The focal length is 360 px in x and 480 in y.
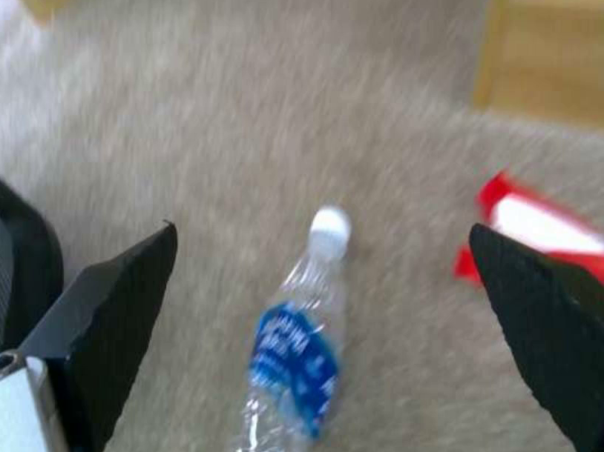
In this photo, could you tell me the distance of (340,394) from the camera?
0.306m

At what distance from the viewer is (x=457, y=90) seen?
1.290 ft

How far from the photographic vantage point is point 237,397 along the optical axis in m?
0.321

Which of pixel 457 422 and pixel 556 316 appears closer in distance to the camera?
pixel 556 316

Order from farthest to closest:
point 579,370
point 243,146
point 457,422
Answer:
point 243,146 → point 457,422 → point 579,370

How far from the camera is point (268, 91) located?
44.6 cm

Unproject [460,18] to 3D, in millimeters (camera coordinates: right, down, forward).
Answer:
(185, -182, 426)

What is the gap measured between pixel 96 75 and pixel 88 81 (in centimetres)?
1.4

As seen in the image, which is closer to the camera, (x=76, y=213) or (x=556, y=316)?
(x=556, y=316)

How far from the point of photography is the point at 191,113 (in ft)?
1.504

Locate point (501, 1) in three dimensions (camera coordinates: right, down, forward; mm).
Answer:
(176, -149, 320)

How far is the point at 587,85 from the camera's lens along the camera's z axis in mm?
331

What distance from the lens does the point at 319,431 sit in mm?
297

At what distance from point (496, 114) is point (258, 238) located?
0.868ft

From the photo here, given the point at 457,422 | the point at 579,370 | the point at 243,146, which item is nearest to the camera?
the point at 579,370

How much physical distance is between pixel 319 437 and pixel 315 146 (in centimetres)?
22.6

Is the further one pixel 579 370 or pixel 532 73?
pixel 532 73

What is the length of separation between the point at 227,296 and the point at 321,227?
108 mm

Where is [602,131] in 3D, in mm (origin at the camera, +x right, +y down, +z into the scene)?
(286, -68, 346)

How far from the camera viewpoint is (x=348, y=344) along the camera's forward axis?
0.320 metres

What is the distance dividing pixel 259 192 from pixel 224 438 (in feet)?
0.621

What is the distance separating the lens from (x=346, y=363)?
12.37 inches

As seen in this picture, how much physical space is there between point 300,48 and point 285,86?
0.049 m
